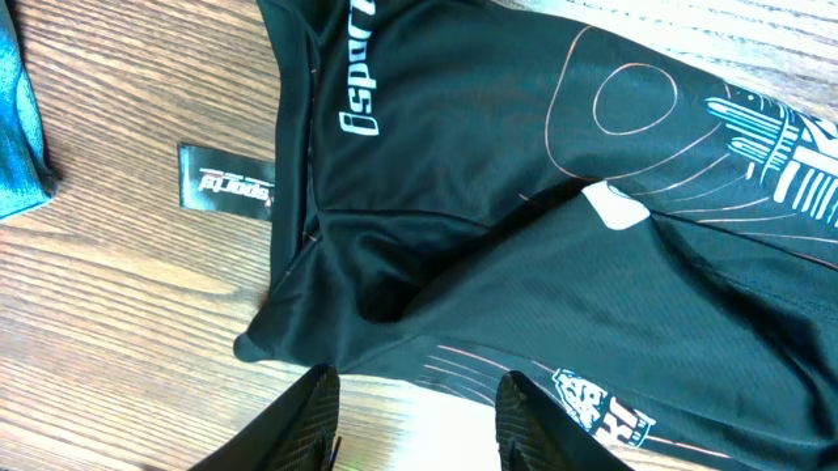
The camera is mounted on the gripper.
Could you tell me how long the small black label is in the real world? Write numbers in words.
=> Four centimetres.
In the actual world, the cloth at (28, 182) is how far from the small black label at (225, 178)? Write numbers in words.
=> Eight centimetres.
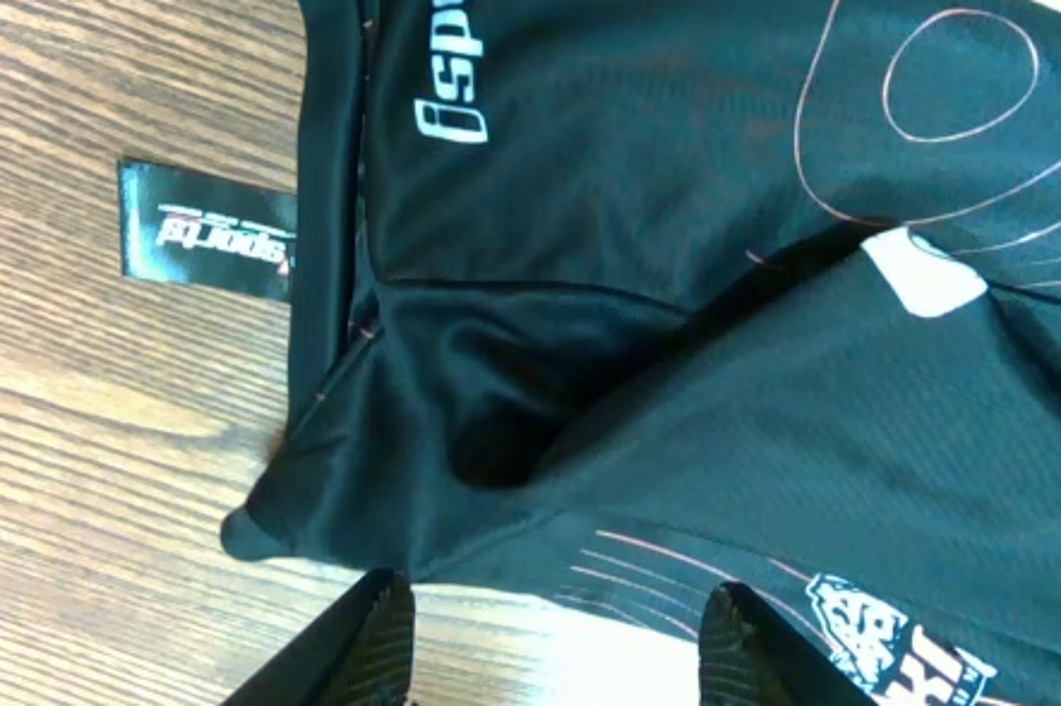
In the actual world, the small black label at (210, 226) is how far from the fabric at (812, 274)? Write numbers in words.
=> Fourteen centimetres.
